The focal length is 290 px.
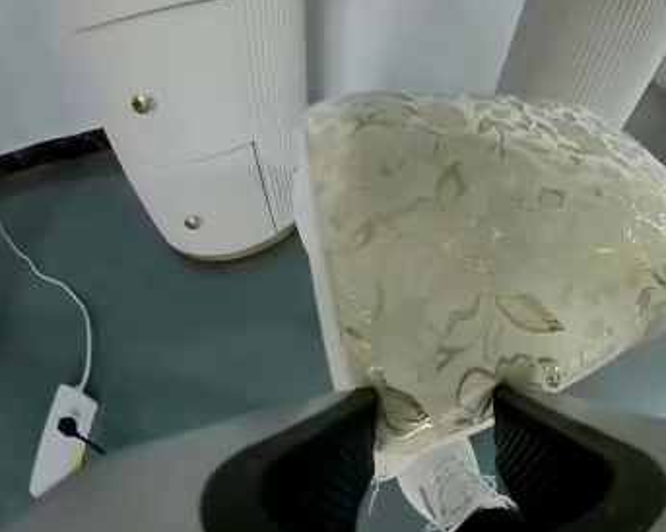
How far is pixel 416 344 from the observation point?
0.321ft

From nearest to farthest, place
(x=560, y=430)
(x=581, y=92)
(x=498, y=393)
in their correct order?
1. (x=560, y=430)
2. (x=498, y=393)
3. (x=581, y=92)

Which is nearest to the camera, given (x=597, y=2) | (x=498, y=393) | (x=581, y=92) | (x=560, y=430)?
(x=560, y=430)

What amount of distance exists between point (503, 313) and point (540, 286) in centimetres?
2.0

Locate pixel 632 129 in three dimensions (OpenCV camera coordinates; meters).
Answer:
(0.965, -0.471, 0.575)

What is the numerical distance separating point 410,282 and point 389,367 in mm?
32

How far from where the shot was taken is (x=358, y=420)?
8.3 centimetres

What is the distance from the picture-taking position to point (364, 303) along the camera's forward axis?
4.31 inches

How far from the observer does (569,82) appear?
0.297 metres

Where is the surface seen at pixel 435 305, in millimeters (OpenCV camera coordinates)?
(36, 15, 101)

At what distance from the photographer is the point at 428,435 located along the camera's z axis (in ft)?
0.298

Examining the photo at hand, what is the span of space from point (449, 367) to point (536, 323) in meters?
0.037

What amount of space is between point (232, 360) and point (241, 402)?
6.6cm

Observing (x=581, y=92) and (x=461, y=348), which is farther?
(x=581, y=92)

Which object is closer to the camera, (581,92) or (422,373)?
(422,373)

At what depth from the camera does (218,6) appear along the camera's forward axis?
0.287m

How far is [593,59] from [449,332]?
1.588 ft

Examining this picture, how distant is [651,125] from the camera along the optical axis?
0.502m

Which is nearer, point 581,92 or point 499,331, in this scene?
point 499,331

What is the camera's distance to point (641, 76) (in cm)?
22.6

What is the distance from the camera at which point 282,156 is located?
470 mm

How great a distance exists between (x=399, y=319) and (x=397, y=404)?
3.0cm

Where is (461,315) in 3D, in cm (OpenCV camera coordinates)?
(4.5, 1.9, 9.7)
